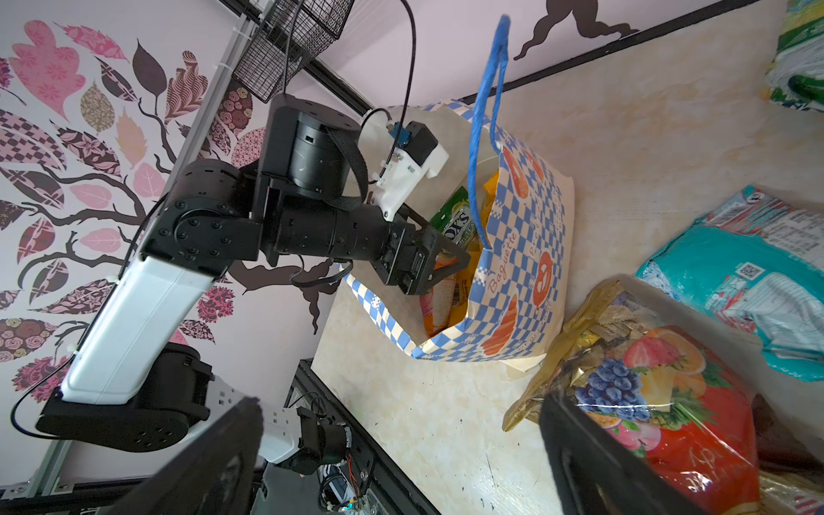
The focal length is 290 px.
the green packet near (453, 222) left/right of gripper: Right
required lateral move for the teal packet near (742, 265): Right
L/R of the blue-and-white checked paper bag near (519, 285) w.r.t. gripper: Right
